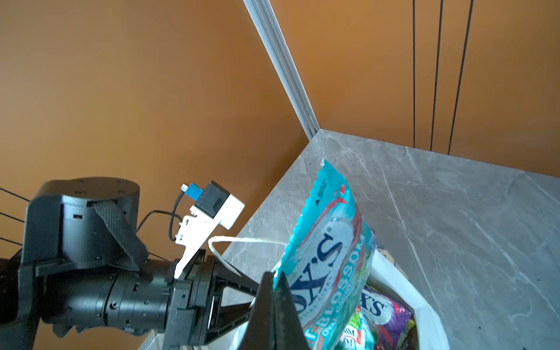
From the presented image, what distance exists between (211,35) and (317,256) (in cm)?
53.1

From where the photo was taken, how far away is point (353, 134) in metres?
0.661

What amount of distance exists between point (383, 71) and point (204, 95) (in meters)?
0.426

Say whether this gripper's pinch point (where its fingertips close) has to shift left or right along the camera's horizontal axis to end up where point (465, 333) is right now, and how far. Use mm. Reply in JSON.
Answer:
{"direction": "right", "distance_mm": 300}

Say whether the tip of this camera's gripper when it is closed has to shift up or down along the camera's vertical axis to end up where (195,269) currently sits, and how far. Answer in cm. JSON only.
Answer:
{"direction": "down", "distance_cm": 4.5}

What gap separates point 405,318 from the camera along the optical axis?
0.265 metres

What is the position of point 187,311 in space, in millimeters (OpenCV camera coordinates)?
(-77, 119, 177)

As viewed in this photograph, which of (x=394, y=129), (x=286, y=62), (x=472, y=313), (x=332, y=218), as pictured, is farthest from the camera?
(x=286, y=62)

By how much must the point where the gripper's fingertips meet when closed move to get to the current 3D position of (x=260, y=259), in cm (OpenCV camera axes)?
(-3.6, 18.8, 46.5)

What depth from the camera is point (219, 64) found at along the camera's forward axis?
0.501 meters

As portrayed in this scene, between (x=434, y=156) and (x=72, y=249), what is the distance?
667 millimetres

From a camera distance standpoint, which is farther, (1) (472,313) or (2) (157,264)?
(1) (472,313)

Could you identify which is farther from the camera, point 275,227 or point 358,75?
point 275,227

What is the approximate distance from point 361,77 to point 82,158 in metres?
0.638

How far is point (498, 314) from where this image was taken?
0.301 meters

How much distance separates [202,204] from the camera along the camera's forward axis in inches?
8.09

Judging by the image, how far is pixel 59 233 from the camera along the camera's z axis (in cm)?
15.8

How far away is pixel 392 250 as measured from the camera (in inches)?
16.47

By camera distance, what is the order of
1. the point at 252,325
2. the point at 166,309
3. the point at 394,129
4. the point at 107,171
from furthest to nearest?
the point at 394,129 > the point at 107,171 > the point at 166,309 > the point at 252,325

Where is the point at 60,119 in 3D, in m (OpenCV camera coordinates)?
(-0.391, -0.087, 0.361)

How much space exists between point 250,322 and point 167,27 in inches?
20.78

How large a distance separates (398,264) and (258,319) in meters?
0.445

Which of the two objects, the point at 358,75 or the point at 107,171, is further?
the point at 358,75

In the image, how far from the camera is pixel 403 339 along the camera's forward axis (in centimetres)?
26.3

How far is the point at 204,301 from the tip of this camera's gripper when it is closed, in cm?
12.5

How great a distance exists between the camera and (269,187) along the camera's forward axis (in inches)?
28.68

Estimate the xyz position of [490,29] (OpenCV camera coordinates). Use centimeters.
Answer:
(31.9, -19.2, 28.8)
